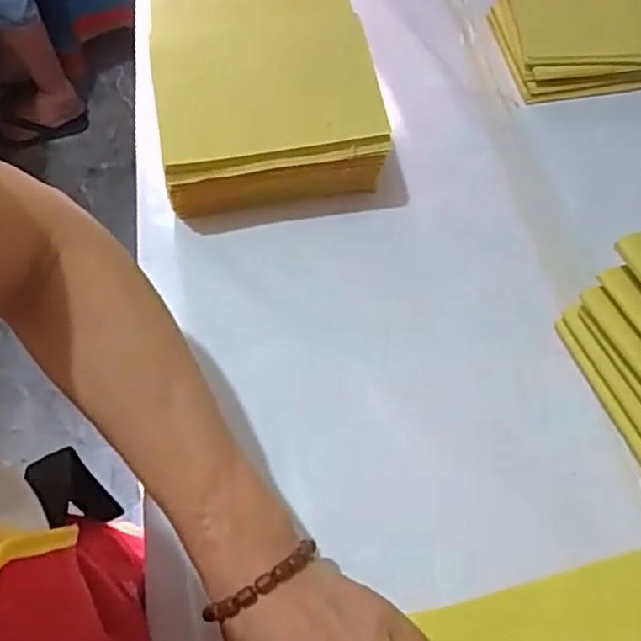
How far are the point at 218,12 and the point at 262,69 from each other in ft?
0.177

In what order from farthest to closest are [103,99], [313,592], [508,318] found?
[103,99] → [508,318] → [313,592]

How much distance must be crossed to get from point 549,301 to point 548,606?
20.6 cm

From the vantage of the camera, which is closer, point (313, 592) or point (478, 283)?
point (313, 592)

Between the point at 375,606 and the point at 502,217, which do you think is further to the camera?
the point at 502,217

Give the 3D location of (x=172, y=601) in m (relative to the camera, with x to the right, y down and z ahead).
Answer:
(-0.082, 0.157, 0.388)

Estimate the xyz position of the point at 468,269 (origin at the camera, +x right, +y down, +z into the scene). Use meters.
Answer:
(0.112, -0.039, 0.497)

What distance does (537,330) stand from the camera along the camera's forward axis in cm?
47.8

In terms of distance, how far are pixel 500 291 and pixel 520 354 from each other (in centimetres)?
4.9

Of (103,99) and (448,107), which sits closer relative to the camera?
(448,107)

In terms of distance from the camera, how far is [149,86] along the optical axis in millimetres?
501

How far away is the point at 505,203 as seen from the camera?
52.9cm

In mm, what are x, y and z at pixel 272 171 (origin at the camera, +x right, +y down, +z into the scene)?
(-34, -107, 473)

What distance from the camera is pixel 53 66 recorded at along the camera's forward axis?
1.583m

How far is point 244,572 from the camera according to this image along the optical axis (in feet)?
1.072

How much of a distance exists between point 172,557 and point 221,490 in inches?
3.53

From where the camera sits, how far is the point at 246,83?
20.05 inches

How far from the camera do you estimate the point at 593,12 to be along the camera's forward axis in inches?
22.76

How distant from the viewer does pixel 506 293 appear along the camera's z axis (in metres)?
0.489

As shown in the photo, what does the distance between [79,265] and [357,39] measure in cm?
29.8

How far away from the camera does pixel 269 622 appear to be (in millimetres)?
323

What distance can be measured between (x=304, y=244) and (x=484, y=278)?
137 mm

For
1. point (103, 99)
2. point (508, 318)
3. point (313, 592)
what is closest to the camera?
point (313, 592)
